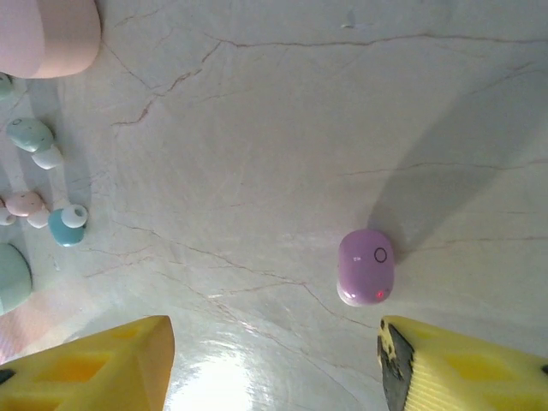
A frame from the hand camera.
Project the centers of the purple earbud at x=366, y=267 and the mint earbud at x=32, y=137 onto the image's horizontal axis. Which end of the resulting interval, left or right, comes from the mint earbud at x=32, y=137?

left

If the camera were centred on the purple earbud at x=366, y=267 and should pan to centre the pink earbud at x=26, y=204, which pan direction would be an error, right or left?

right

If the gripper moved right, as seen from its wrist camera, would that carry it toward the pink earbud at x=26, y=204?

no

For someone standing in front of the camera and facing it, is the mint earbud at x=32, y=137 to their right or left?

right

